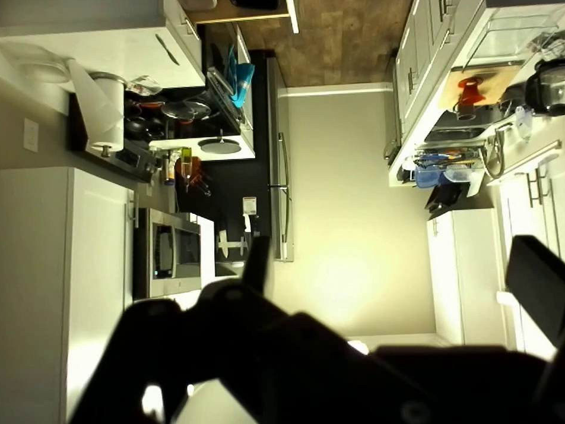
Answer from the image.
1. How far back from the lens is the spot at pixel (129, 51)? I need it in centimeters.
Depth: 165.1 cm.
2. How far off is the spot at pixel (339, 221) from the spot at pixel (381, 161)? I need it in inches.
Around 26.3 in.
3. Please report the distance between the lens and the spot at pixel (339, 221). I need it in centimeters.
Around 386.1 cm.
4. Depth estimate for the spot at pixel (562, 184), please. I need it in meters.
It's roughly 1.600 m from the lens.
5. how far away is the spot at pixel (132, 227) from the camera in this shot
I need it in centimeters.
The camera is 187.3 cm from the spot at pixel (132, 227).
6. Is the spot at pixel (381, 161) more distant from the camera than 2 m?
yes
